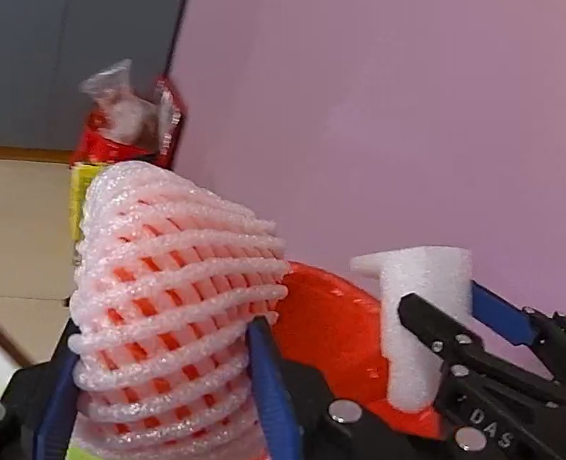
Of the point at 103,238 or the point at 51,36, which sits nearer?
the point at 103,238

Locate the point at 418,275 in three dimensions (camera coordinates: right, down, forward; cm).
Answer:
(7.5, 2.5, 23.0)

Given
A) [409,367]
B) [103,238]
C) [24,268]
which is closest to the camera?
[103,238]

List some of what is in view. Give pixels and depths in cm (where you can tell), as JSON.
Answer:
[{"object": "pink foam fruit net", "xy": [177, 281]}, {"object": "red bin", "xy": [333, 316], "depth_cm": 43.0}]

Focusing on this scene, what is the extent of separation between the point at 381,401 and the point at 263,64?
0.693 m

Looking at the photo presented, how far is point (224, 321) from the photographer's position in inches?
4.23

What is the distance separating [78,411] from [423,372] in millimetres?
182

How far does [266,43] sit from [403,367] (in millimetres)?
774

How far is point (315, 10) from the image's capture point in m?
0.686

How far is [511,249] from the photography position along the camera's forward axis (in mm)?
376

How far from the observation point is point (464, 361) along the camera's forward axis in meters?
0.169

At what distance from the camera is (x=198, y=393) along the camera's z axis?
3.90 inches

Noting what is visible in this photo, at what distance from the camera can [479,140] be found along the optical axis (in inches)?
16.33

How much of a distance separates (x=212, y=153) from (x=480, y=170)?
788 mm

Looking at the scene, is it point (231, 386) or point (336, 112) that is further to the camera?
point (336, 112)

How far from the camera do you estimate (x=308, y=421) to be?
7.7cm

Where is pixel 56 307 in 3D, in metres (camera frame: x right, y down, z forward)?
(-0.587, 0.211, 1.020)

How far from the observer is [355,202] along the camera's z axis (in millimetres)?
596
